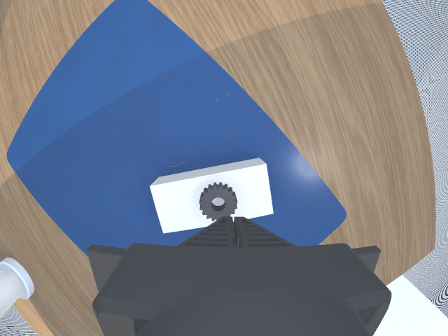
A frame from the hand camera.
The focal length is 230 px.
Question: Which object lies further away from the lens, the gear at (x=218, y=209) or the spot at pixel (x=424, y=326)?
Answer: the spot at pixel (x=424, y=326)

Question: Camera distance of the box at (x=190, y=185)?
Answer: roughly 9.0 in

Question: Find the depth of the spot at pixel (x=411, y=309).
Answer: roughly 14.6 in

Question: Determine whether the spot at pixel (x=221, y=106) is positioned at a distance of less than 6.5 in from the camera. Write 1 for yes and 0 for no.
Answer: 0

Question: How long would a straight line from the box at (x=190, y=185) to the spot at pixel (x=424, y=326) be?
Answer: roughly 24.2 in

Question: Compute the norm of the vector from the spot at pixel (x=124, y=96) to the gear at (x=218, y=209).
Answer: roughly 6.6 in

Question: What's the camera's distance to the spot at pixel (x=152, y=203)?
Answer: roughly 10.8 in

